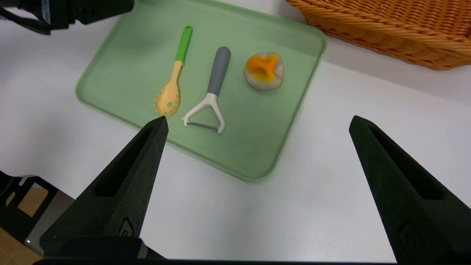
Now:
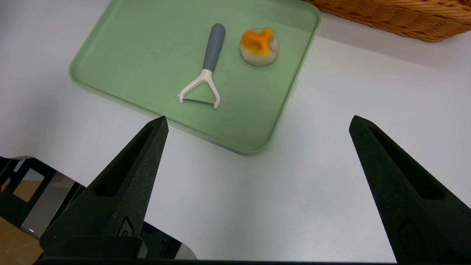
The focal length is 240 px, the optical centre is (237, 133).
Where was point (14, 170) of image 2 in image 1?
[19, 185]
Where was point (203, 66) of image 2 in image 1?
[208, 89]
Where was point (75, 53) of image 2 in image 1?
[82, 72]
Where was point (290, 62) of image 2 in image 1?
[296, 87]
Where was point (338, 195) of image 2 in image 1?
[342, 226]
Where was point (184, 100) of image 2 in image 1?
[188, 123]
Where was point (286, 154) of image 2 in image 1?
[290, 182]
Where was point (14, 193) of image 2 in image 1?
[18, 206]
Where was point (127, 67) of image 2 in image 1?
[132, 88]
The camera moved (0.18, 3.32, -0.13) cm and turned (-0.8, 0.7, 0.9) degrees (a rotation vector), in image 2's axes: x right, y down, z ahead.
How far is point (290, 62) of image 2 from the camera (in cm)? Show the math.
Match in image 1: (296, 87)
Lens distortion: small
Corrected for the turn = (296, 87) rotated by (0.8, -0.7, -0.9) degrees = (292, 83)
Disparity in y = 83 - 62 = 21 px
Pixels from centre = 83 - 133 = -50 px
Depth = (focal length * move down - pixels from centre * move ahead) / disparity = (240 * 3.32 - (-50) * (-0.13)) / 21 = (796.8 - 6.5) / 21 = 790.3 / 21 = 37.6 cm
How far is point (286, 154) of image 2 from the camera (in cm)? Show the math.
Match in image 1: (290, 182)
Lens distortion: small
Corrected for the turn = (290, 182) rotated by (0.8, -0.7, -0.9) degrees = (288, 178)
Disparity in y = 178 - 154 = 24 px
Pixels from centre = 178 - 133 = 45 px
Depth = (focal length * move down - pixels from centre * move ahead) / disparity = (240 * 3.32 - 45 * (-0.13)) / 24 = (796.8 - (-5.85)) / 24 = 802.65 / 24 = 33.4 cm
